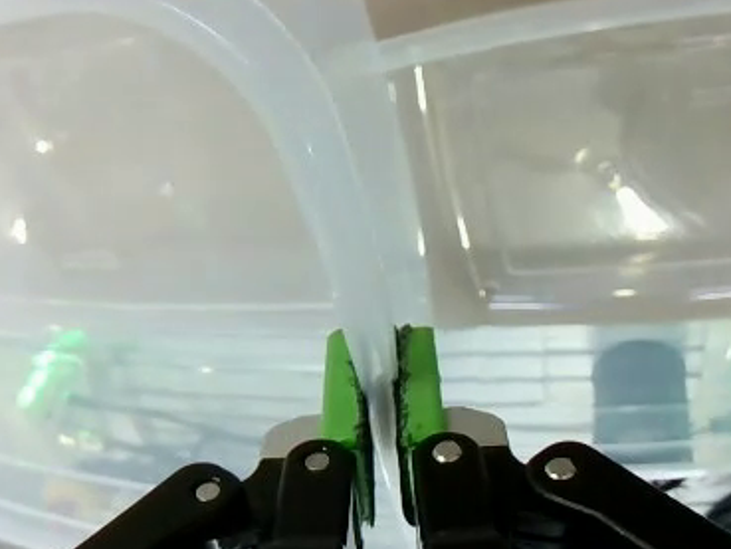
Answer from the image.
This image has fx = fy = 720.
From where the picture was taken, point (652, 246) is about 35cm away.
From where the picture was taken, point (496, 260) is about 38cm away.
From where the picture was taken, point (712, 488) is about 62cm away.
From where the picture was taken, point (494, 86) is about 32cm away.
From where the picture was taken, point (710, 145) is about 31cm away.
From where the picture was taken, point (722, 2) is about 26cm away.
In this image, the depth of point (549, 74) is roughly 31cm.
